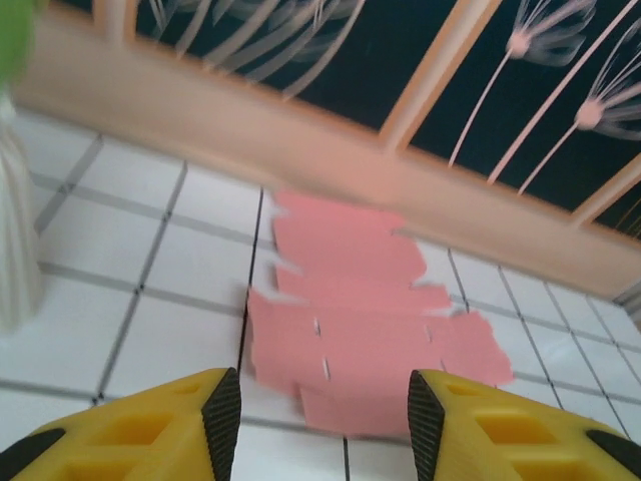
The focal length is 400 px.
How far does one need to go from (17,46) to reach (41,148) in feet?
0.965

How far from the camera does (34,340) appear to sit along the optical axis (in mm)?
292

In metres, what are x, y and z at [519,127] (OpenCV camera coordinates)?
(0.263, -0.151, 0.515)

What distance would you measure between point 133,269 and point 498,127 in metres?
0.467

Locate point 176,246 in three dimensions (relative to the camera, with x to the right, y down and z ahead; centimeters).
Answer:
(-14.5, 0.3, 40.5)

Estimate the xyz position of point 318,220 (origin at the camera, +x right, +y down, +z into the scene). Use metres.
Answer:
(0.000, -0.029, 0.524)

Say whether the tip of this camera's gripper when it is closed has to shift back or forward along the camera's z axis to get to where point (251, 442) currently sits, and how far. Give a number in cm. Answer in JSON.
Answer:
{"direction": "forward", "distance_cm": 21.3}

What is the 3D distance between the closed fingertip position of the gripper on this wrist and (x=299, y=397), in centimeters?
27.4

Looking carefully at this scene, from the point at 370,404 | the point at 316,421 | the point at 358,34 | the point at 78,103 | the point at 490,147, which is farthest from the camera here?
the point at 490,147

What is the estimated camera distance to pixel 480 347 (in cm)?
47.0

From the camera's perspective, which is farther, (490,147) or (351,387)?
(490,147)

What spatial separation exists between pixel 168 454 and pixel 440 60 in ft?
1.615

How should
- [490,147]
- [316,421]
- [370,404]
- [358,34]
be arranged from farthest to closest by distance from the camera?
[490,147] > [358,34] > [370,404] > [316,421]

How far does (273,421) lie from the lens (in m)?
0.325

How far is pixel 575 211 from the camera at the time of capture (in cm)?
61.6

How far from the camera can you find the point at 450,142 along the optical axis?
528 millimetres

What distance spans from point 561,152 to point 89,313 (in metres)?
0.595

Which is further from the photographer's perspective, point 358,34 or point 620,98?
point 620,98

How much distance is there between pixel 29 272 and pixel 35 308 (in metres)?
0.049

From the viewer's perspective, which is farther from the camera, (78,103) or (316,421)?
(78,103)

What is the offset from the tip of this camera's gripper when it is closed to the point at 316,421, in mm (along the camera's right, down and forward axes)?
(-3, 118, 242)

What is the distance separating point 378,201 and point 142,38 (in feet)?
1.190

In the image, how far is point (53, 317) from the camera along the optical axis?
1.011ft

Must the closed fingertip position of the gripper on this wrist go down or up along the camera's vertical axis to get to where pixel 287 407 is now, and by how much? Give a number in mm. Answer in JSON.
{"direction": "down", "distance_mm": 106}

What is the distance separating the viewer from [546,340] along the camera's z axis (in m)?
0.558

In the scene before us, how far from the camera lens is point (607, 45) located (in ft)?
1.463

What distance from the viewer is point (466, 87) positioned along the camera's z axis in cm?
47.7
